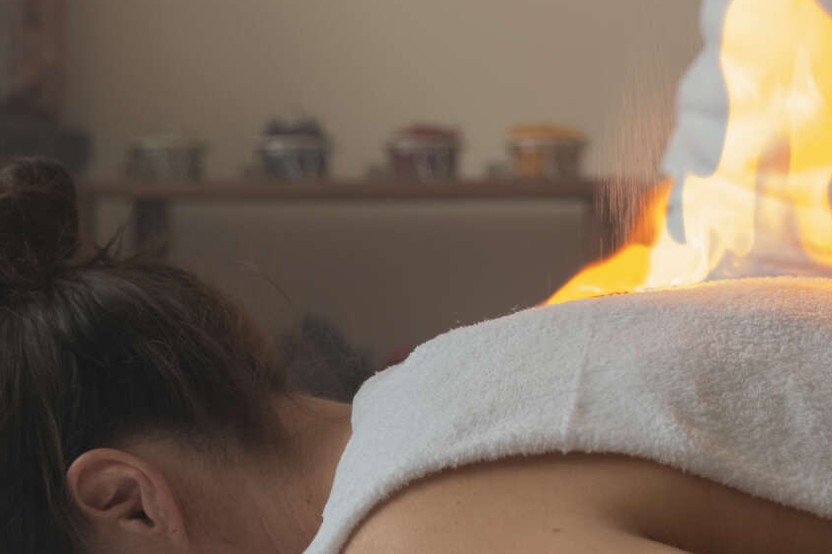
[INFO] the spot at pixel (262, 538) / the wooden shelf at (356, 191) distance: 105 centimetres
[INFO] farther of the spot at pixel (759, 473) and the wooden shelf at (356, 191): the wooden shelf at (356, 191)
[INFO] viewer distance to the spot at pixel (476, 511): 90 centimetres
